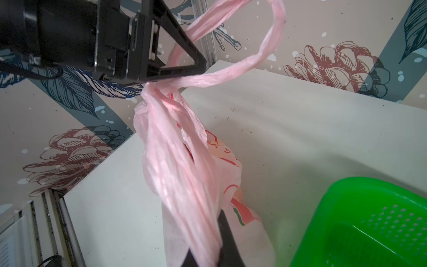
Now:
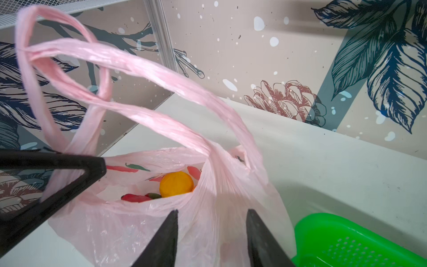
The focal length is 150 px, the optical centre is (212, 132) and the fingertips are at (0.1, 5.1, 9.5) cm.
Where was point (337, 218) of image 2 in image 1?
[383, 184]
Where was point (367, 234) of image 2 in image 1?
[423, 203]
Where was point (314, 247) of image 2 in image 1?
[350, 215]
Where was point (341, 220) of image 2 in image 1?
[388, 186]
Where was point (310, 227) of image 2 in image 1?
[346, 189]
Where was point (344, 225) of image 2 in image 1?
[392, 191]
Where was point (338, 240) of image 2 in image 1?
[383, 208]
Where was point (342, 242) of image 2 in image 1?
[388, 211]
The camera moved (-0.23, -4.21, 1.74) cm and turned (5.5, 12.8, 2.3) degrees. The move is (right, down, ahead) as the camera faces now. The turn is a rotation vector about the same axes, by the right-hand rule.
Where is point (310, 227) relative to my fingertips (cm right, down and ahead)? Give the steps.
Same point in image 1: (346, 189)
Lens distortion: small
With the camera's turn undone = (346, 189) rotated by (-5.5, -12.8, -2.3) degrees = (301, 192)
Parallax in y = 192 - 227 = -35 px
Pixels from centre = 192 - 132 = 60 px
Depth = (focal length * move down - pixels from centre * move ahead) / parallax = (150 * (-4.21) - 60 * 1.74) / (-35) = (-631.5 - 104.4) / (-35) = -735.9 / (-35) = 21.0 cm
Right of the camera ≈ 13.8 cm
Down from the camera ≈ 12.5 cm
Offset = (right, down, depth) - fingertips = (13.8, 12.5, 21.0) - (0.1, 5.1, 9.5) = (13.7, 7.4, 11.5) cm
Is that point where the fingertips would close? no
